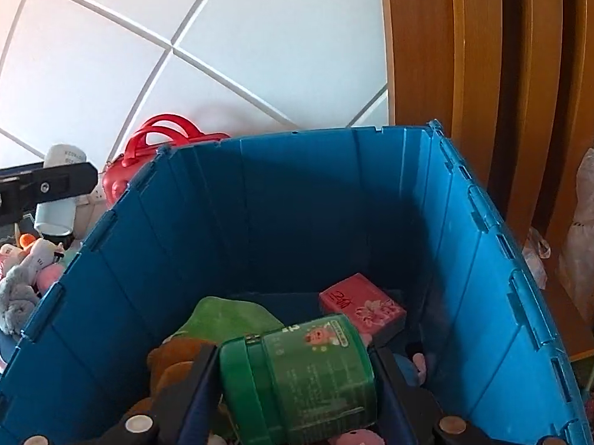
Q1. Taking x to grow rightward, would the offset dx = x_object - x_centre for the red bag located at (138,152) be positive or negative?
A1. negative

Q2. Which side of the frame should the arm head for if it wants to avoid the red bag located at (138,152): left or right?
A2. right

